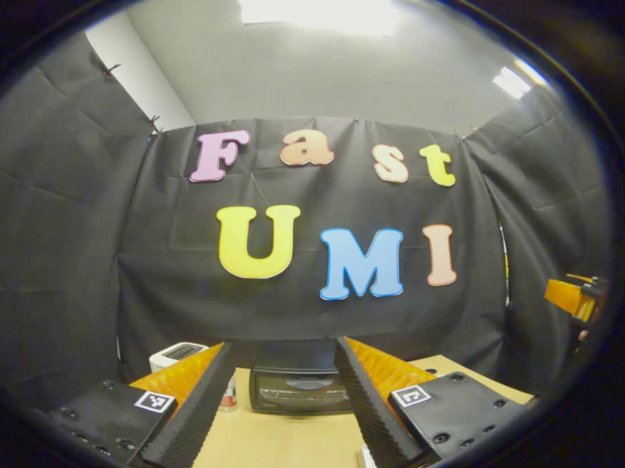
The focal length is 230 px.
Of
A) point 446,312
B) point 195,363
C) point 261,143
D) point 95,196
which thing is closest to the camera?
point 195,363

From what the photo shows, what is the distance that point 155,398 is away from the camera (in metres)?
0.047

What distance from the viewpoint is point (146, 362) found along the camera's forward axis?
69.3 centimetres

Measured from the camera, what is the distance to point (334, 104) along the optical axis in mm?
2206

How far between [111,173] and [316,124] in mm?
1162

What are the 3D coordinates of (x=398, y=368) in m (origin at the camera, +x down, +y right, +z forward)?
(0.078, 0.049, 0.091)

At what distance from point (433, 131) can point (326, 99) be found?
4.689ft

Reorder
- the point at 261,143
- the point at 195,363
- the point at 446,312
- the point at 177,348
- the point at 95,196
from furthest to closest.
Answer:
the point at 261,143 > the point at 446,312 > the point at 95,196 > the point at 177,348 > the point at 195,363

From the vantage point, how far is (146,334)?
0.737 metres

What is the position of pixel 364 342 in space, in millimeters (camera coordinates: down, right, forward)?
(516, 240, 837)

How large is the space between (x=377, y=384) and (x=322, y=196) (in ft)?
3.267

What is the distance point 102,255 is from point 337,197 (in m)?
1.110

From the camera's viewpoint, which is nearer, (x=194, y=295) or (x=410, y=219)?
(x=194, y=295)

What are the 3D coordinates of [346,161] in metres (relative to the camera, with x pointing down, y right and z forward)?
(-0.430, 0.186, 1.107)

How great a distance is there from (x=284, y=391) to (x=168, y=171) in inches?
49.62

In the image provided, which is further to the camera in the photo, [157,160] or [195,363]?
[157,160]

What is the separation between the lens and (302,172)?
1.061m

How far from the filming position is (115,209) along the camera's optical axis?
28.70 inches

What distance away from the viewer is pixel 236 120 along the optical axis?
1.186 metres

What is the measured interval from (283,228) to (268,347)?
0.550 m

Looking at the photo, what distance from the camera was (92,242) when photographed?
57.6cm

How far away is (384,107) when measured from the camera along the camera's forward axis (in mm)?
2124
